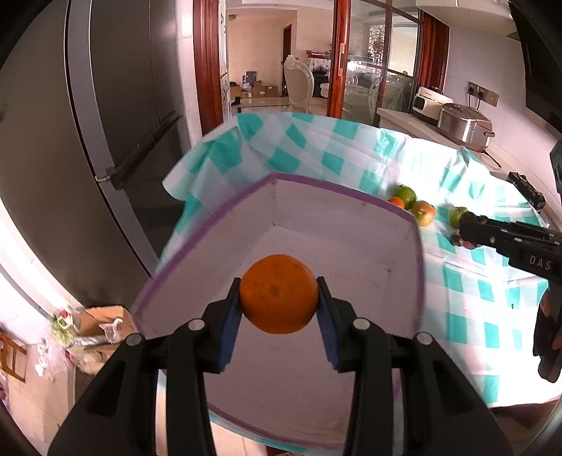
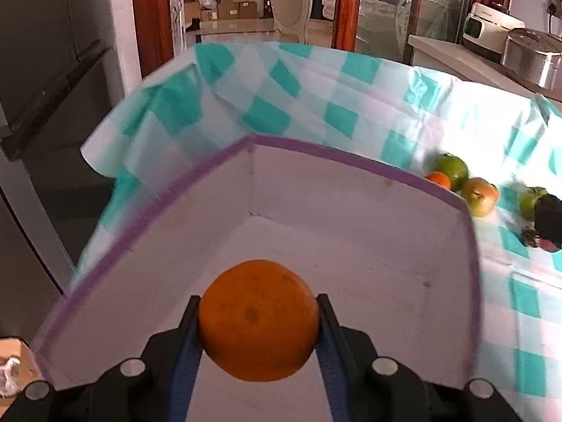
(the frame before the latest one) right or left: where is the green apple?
Right
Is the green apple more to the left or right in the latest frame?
Right
